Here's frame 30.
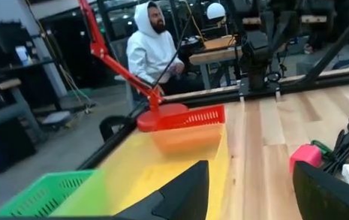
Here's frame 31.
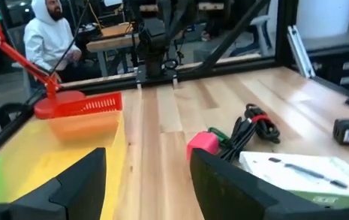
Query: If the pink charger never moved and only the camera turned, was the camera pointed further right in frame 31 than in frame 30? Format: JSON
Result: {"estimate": "yes"}
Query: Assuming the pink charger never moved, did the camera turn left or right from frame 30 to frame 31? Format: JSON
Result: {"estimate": "right"}
